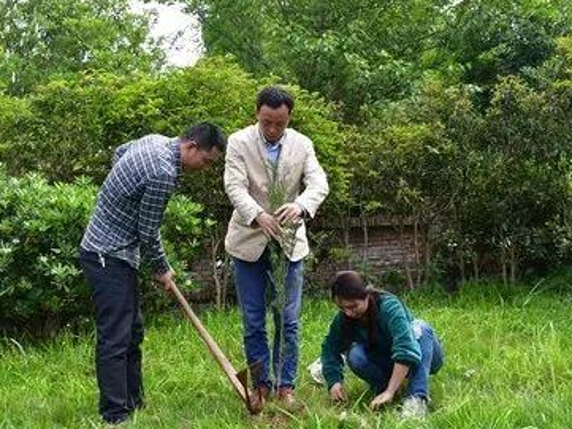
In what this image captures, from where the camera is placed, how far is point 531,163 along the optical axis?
8.90 m

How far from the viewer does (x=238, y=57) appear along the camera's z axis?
16716 millimetres

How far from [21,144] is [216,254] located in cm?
201

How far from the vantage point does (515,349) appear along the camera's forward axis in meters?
5.82

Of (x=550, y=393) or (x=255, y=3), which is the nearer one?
(x=550, y=393)

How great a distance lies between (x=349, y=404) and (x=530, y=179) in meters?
4.83

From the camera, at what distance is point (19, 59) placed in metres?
19.4

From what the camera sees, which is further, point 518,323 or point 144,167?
point 518,323

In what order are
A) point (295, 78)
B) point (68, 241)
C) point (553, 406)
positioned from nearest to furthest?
point (553, 406) < point (68, 241) < point (295, 78)

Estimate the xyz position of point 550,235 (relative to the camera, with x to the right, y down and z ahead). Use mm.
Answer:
(2656, 206, 9198)

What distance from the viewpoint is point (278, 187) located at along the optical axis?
4.64 metres

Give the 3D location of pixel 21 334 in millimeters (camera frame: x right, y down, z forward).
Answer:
(-1859, 845, 6434)

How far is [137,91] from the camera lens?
8.01 m

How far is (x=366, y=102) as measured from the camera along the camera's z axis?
14.0 m

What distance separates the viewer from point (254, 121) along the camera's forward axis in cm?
838

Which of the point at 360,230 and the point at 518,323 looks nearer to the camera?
the point at 518,323

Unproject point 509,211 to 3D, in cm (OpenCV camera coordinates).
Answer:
(223, -3, 912)

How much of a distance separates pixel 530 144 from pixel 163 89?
3.50 meters

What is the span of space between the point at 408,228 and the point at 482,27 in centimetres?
715

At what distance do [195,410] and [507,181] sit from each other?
5.24 metres

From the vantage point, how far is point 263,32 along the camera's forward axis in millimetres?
16006

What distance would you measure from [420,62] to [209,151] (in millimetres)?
12081

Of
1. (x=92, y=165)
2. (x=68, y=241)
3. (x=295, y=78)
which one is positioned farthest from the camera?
(x=295, y=78)
